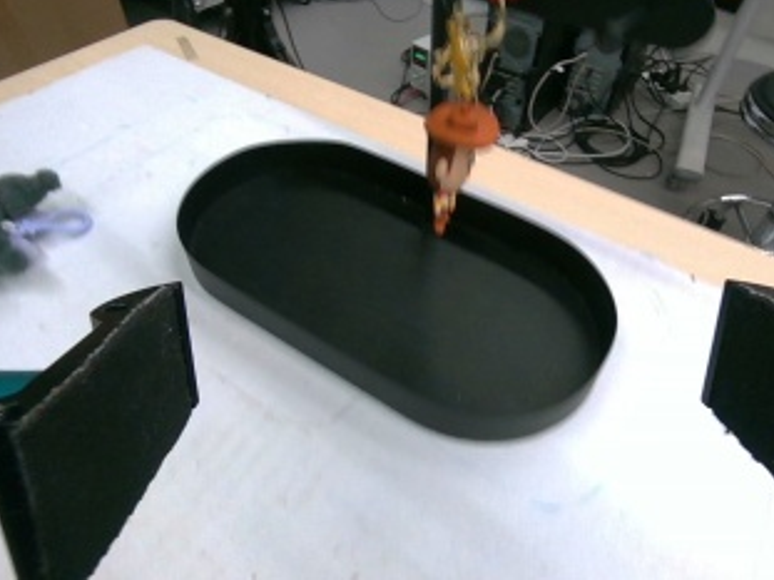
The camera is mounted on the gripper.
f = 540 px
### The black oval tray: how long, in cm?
29.5cm

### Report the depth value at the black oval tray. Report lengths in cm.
33.8cm

